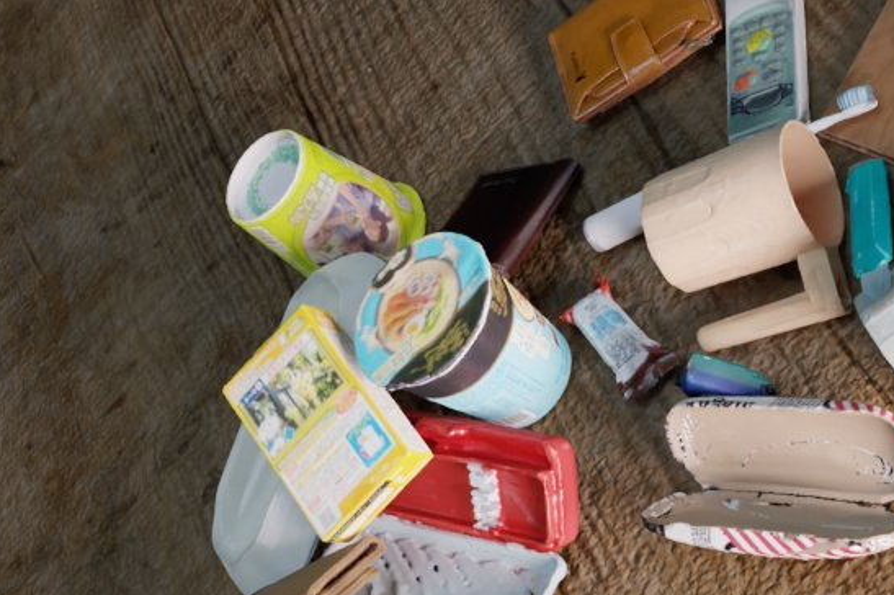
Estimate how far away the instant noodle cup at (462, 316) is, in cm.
100.0
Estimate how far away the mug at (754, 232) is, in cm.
94.1
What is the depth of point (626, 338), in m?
0.984
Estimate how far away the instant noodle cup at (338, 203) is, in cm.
115.0
